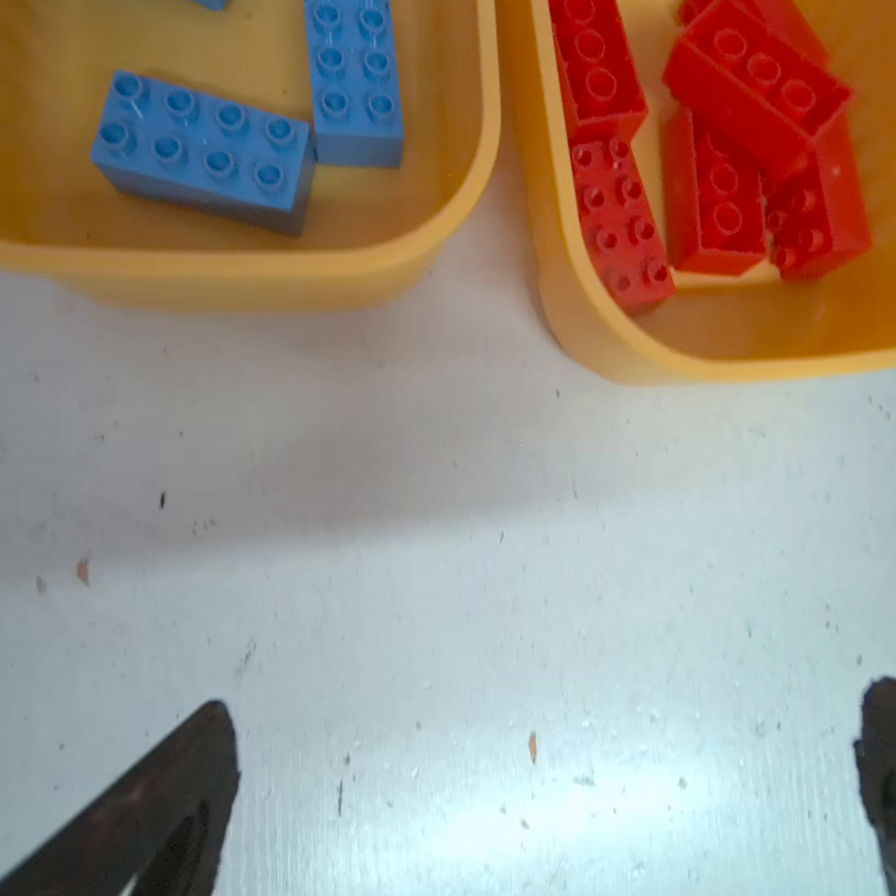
<question>Suppose the blue brick at (183, 148) gets carried past the red lego at (711, 175) to its far side. Would it go right or left across the image?</question>
<answer>Right.</answer>
<question>If this photo were mirrored left to right, would the blue brick at (183, 148) end up on the left half?</question>
<answer>No.</answer>
